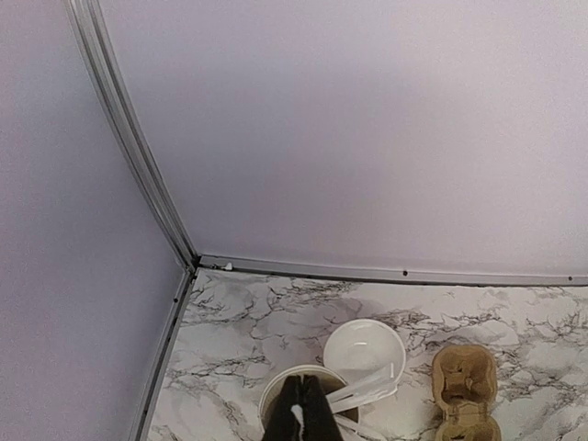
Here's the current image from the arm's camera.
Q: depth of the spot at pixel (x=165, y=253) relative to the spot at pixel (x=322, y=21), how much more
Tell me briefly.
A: 0.281 meters.
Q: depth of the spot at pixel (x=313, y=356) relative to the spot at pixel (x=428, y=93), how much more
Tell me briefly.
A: 0.144 meters.
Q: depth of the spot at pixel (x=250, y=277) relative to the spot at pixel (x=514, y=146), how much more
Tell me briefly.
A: 0.232 meters.
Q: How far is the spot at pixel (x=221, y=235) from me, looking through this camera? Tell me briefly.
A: Roughly 0.576 meters from the viewpoint.
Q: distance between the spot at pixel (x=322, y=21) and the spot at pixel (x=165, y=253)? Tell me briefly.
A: About 0.481 meters.
